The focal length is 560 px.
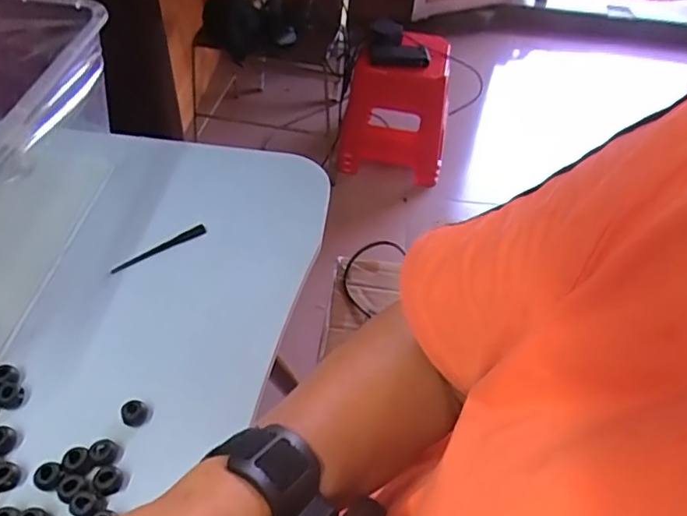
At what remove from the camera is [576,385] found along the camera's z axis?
0.638 ft

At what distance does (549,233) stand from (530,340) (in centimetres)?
4.3

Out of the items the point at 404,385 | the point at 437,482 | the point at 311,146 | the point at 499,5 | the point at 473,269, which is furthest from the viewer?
the point at 499,5

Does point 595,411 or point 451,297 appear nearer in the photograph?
point 595,411

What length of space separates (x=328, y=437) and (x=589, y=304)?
14.4cm

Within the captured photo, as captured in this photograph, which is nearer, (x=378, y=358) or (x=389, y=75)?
(x=378, y=358)

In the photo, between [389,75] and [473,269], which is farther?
[389,75]

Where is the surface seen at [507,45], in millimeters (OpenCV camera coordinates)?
(775, -997, 2682)

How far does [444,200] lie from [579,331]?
5.229ft

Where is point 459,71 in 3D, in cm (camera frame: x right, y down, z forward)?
(34.3, -54.9, 168.1)

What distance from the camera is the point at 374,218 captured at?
170.9 cm

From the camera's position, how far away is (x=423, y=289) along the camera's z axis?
293mm

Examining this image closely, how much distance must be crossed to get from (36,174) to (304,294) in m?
0.939

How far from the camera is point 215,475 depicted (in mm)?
239

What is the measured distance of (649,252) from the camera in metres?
0.182

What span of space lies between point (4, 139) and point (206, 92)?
2.136m

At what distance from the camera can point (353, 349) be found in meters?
0.330

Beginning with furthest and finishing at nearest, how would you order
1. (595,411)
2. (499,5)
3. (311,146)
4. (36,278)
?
(499,5) > (311,146) > (36,278) > (595,411)

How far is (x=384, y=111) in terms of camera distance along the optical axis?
168.0 cm

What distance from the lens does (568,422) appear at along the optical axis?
18.9cm

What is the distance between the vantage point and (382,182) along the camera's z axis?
5.570ft

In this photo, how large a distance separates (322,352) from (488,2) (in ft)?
6.868

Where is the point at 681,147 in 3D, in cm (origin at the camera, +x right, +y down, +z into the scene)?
(11.6, -3.8, 19.1)
